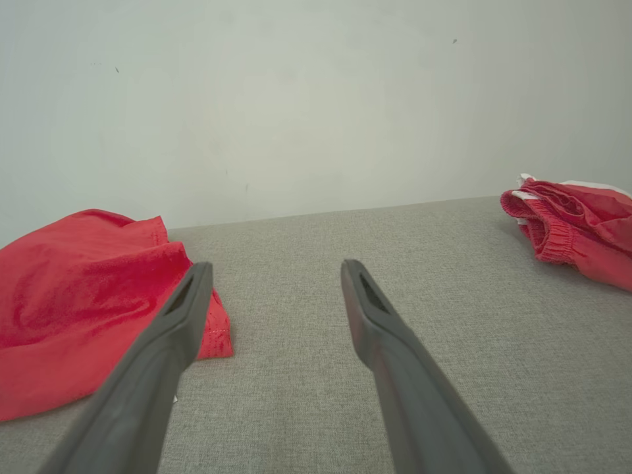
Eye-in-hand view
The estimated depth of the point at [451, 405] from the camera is 6.3cm.
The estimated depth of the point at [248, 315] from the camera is 27.1cm.
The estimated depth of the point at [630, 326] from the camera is 23.9cm.
